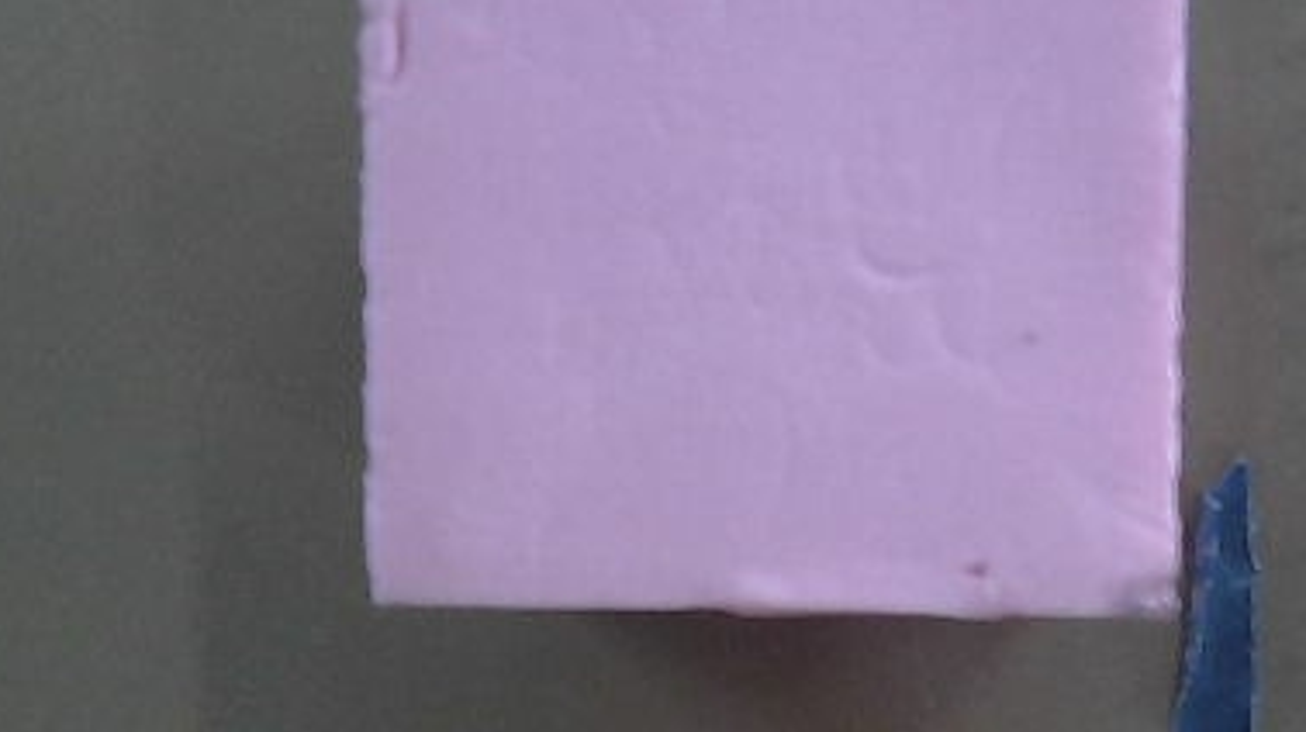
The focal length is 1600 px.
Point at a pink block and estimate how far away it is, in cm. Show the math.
Location: (772, 243)
Edge pixels: (365, 212), (1180, 218)
Apparent span = √((1180 − 365)² + (218 − 212)²) = 815 px
Actual span ≈ 6.0 cm
Depth = focal length × actual span ÷ apparent span = 1600 × 6.0 ÷ 815 = 11.8 cm
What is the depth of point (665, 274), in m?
0.119
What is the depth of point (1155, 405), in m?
0.120
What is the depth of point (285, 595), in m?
0.179
